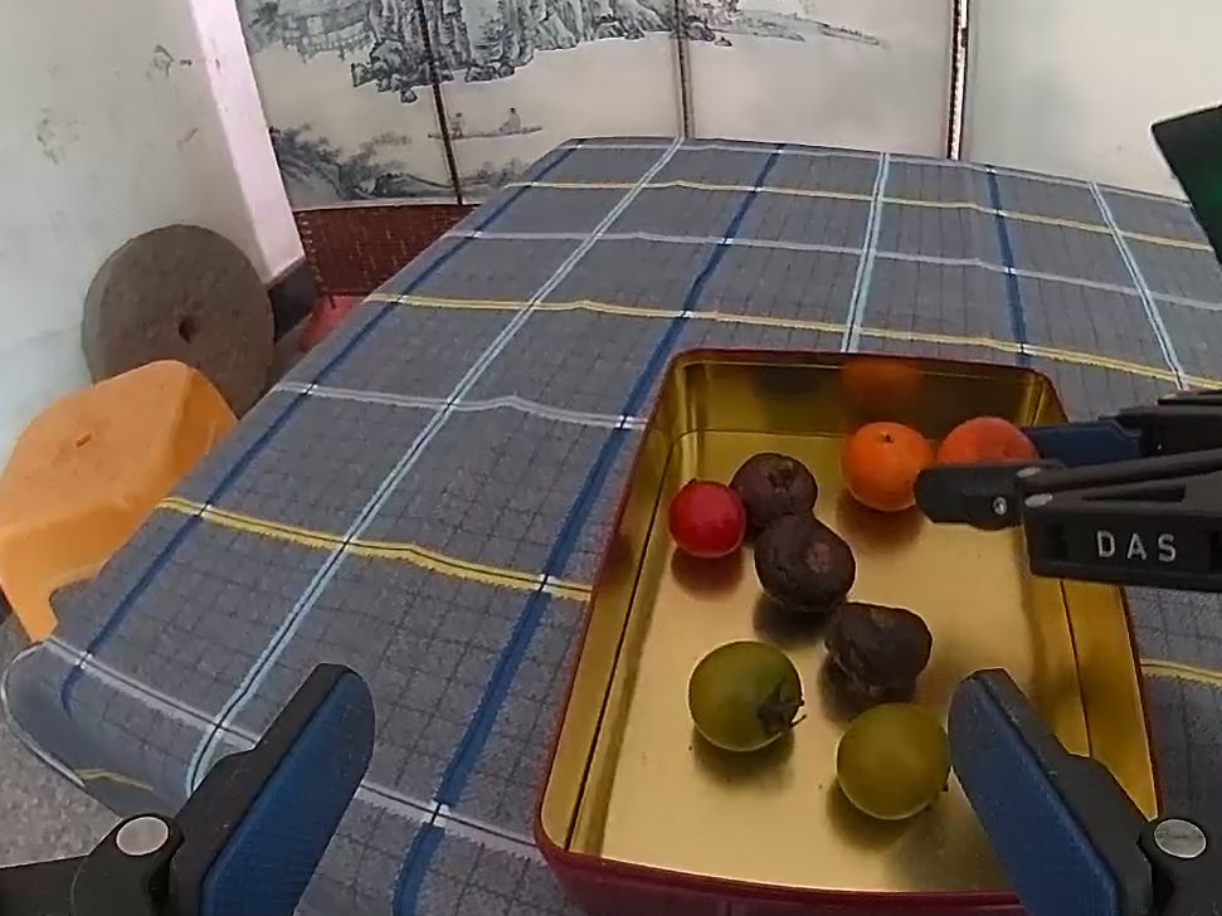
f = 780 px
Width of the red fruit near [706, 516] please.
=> 31 millimeters
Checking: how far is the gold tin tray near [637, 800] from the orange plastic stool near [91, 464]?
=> 768 millimeters
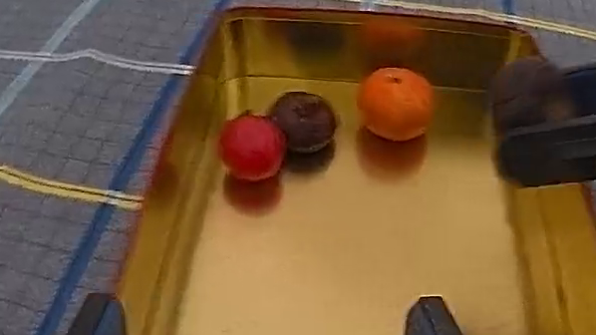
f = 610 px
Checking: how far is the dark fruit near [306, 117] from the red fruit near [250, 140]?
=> 35 millimeters
